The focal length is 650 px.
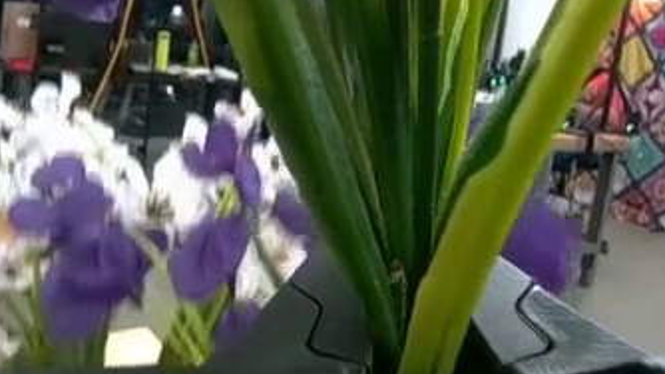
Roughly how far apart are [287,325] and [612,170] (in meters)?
3.851

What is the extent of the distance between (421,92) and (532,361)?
0.032 meters

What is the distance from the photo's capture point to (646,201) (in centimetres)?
496.0

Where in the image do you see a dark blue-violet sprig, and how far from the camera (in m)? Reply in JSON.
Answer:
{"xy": [401, 72], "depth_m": 0.076}

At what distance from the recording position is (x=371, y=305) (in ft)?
0.239

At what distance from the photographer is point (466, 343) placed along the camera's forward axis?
70 mm

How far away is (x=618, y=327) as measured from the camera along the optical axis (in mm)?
3084

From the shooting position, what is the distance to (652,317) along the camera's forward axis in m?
3.269

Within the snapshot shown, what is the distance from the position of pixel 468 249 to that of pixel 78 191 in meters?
0.159

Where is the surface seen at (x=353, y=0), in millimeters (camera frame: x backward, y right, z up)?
(-73, 2, 22)

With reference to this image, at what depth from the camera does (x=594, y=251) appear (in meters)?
3.633

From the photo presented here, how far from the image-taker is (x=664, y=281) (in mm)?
3793

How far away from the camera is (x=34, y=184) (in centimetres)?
19.9

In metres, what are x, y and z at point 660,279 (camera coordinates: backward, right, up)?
(-3.821, 1.919, -0.536)
